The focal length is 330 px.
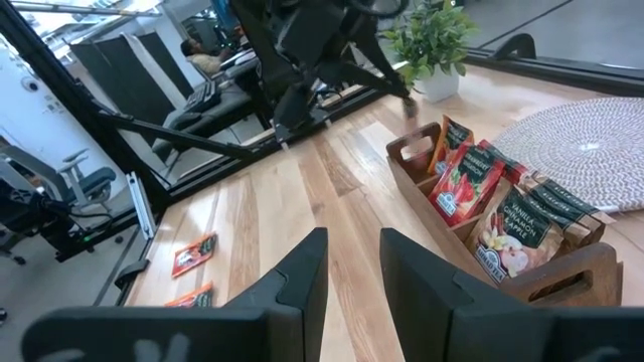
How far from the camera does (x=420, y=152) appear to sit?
411mm

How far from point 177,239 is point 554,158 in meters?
0.577

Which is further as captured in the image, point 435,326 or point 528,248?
point 528,248

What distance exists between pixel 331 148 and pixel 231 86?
78.8 centimetres

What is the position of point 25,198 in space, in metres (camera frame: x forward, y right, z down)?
(0.689, -0.632, 0.032)

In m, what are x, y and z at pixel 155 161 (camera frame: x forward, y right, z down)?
(0.755, -0.389, -0.052)

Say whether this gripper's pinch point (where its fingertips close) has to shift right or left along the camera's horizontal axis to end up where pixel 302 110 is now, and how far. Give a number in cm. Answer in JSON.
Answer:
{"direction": "left", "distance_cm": 3.1}

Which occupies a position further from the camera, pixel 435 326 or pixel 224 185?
pixel 224 185

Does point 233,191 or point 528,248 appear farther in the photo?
point 233,191

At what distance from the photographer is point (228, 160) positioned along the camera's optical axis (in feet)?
2.456

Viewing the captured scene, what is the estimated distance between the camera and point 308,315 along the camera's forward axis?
62 mm

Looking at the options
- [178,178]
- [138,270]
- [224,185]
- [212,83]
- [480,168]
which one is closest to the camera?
[480,168]

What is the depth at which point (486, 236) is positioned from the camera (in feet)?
0.822

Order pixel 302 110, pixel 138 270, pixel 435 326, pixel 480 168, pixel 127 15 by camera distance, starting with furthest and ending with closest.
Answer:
pixel 127 15
pixel 138 270
pixel 302 110
pixel 480 168
pixel 435 326

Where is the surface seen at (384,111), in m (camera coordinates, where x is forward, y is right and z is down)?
(0.656, 0.124, -0.145)

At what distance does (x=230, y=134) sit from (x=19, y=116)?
136.16 inches

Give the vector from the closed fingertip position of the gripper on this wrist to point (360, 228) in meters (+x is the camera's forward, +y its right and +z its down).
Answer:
(0.290, 0.035, 0.037)

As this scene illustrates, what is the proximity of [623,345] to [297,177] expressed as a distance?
557mm

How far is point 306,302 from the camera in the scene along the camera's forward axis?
0.199ft

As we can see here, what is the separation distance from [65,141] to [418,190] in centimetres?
413.5

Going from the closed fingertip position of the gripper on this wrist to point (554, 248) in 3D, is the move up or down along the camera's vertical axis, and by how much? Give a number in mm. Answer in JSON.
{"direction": "down", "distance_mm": 22}

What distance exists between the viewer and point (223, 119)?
3.468ft

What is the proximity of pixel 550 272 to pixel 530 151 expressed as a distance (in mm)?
219

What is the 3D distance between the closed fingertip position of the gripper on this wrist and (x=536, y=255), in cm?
16.7

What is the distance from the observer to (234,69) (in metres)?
1.071

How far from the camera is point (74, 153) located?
329.9cm

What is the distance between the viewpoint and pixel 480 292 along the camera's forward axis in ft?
0.210
